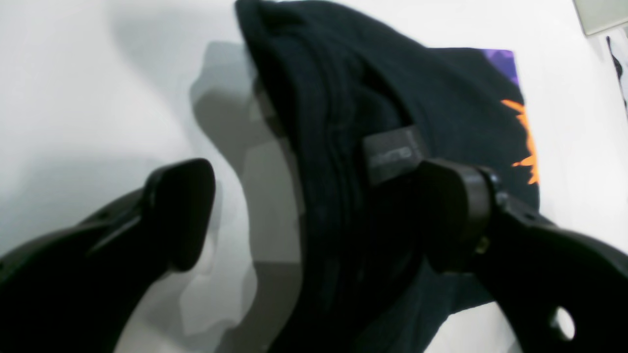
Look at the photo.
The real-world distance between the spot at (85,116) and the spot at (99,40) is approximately 4 centimeters.
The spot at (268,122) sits 15 centimeters from the camera.
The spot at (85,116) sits 12 centimeters from the camera.
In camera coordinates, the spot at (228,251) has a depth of 13 centimeters.
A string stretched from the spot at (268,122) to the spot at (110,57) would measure 8 centimeters.
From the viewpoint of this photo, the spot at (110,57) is 12 centimeters away.
